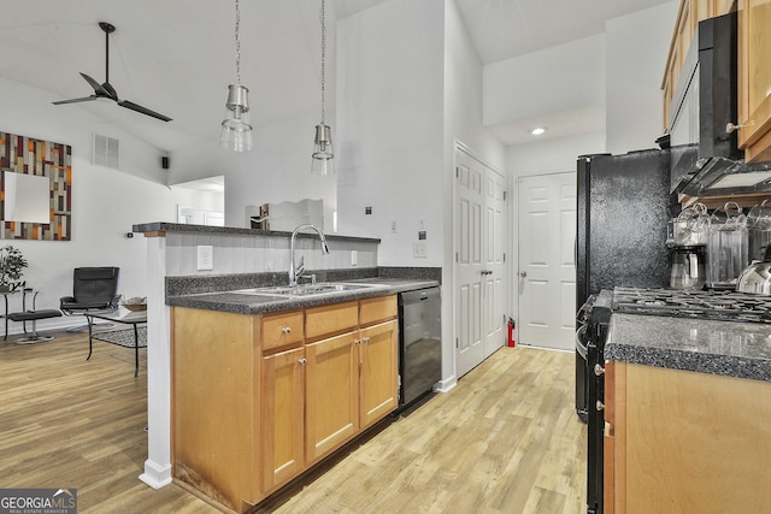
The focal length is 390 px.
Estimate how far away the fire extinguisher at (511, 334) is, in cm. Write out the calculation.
Edge pixels: (511, 317), (511, 347)
Real size ≈ 34.4 cm
Apparent size = 347 - 317 = 30 px
Depth = focal length · real size / apparent size = 390 · 34.4 / 30 = 447.2 cm
